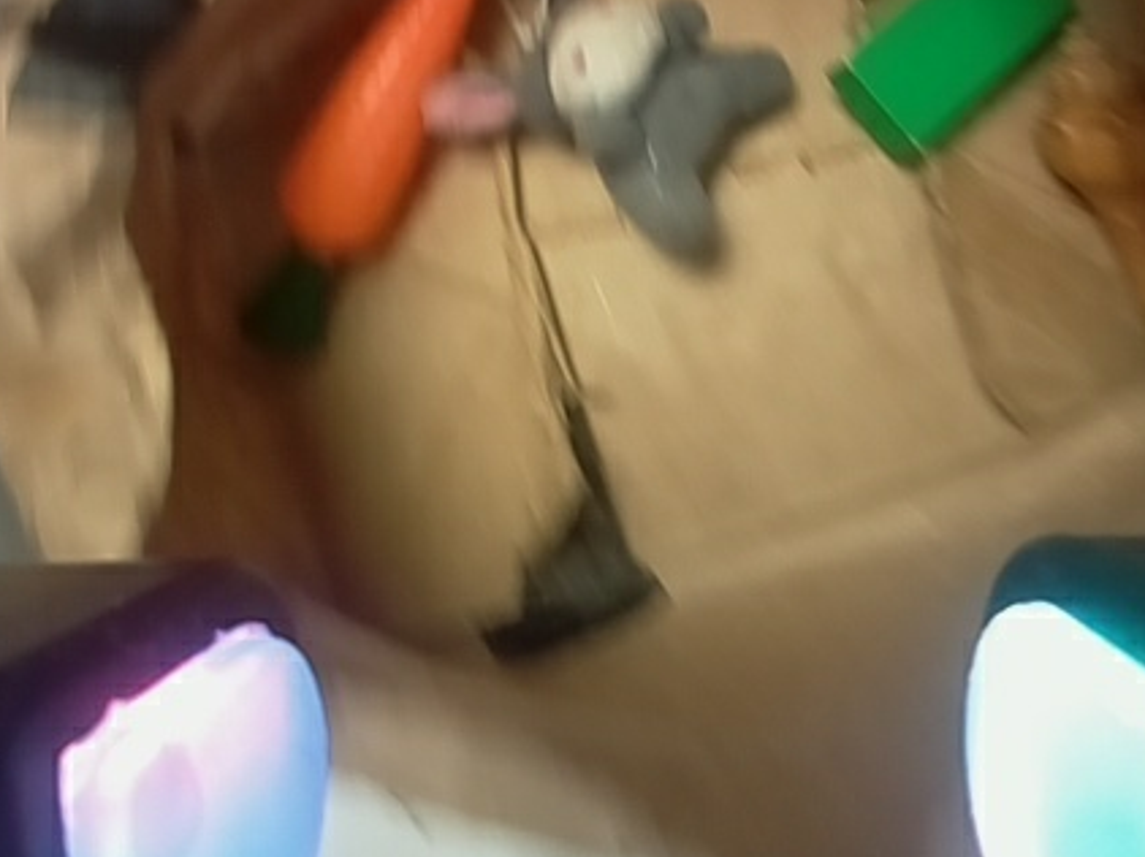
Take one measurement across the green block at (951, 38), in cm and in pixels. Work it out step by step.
Real span: about 2.9 cm
Edge pixels: (917, 0), (994, 88)
Apparent span = sqrt((994 - 917)^2 + (88 - 0)^2) = 117 px
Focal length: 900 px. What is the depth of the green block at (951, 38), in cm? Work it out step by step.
Distance from the camera = focal length * real span / apparent span = 900 * 2.9 / 117 = 22.3 cm
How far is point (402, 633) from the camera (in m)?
0.242
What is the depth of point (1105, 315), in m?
0.224
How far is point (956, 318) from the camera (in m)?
0.230
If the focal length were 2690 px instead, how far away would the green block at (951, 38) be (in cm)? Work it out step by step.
Distance from the camera = focal length * real span / apparent span = 2690 * 2.9 / 117 = 66.7 cm
